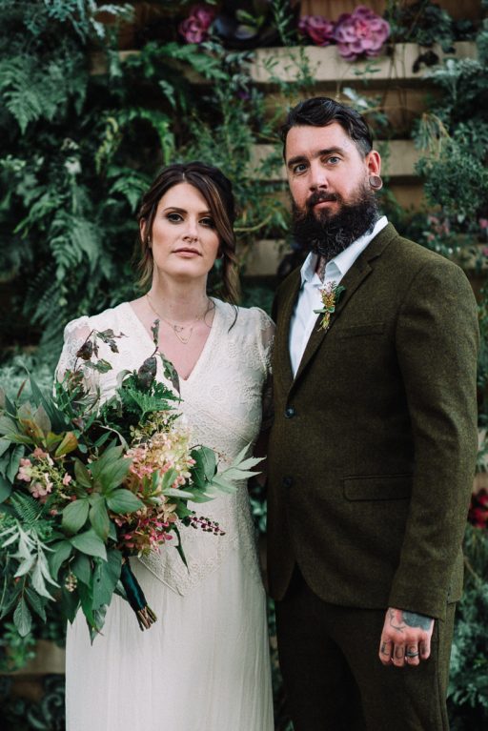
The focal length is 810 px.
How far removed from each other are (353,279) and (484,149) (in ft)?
5.46

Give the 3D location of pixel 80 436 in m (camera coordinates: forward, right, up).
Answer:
(2.09, -0.42, -0.19)

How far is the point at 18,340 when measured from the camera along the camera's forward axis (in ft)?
13.5

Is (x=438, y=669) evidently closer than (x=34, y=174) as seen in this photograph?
Yes

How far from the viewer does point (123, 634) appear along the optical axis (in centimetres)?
245

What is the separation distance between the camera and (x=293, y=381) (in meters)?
2.38

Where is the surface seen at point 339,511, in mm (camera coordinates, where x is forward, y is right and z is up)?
(2246, 266, -406)

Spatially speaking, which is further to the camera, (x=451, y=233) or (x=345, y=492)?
(x=451, y=233)

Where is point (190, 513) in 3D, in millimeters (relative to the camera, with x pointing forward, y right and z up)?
(2199, -147, -402)

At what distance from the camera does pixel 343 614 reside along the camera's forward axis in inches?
89.3

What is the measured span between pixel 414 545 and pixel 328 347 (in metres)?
0.60

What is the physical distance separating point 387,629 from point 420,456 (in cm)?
46

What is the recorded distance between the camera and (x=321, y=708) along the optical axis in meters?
2.46

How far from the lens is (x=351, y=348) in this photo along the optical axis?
7.45 feet

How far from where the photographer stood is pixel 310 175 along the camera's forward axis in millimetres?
2504

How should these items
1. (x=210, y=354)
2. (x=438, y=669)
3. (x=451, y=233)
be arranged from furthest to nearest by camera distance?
(x=451, y=233) > (x=210, y=354) > (x=438, y=669)

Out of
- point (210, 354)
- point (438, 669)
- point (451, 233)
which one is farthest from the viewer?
point (451, 233)

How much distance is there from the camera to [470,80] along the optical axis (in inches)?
146

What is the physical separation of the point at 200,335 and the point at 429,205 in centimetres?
152

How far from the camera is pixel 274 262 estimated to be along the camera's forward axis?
3.92 metres

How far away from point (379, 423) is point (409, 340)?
0.26 meters

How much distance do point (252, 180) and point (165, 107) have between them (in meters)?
0.65

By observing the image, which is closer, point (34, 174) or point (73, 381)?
point (73, 381)
